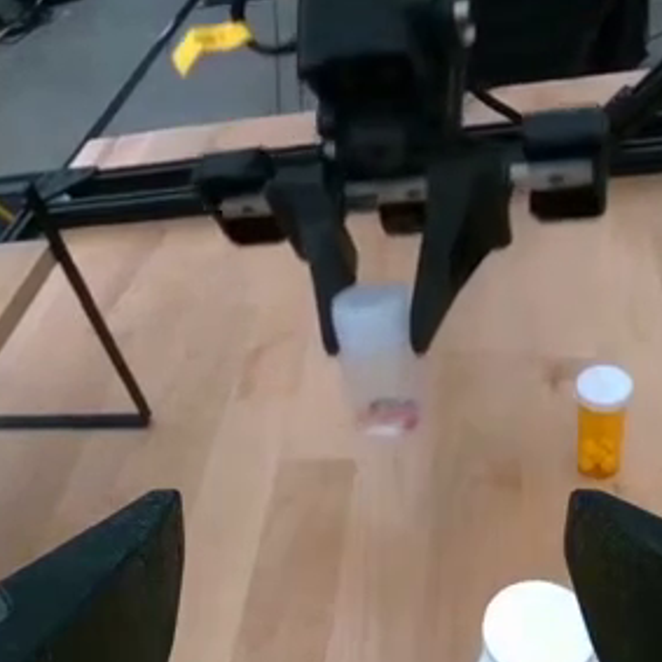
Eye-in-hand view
Prompt: how big is the bottle lengthwise
Give it in m. Leave out the unit.
Response: 0.064

Prompt: Where along the depth axis is the bottle, counting from the camera? Give it in m. Leave out the unit.
Response: 0.305

Prompt: For a 0.017m opening, is the bottle narrow enough?
Response: no

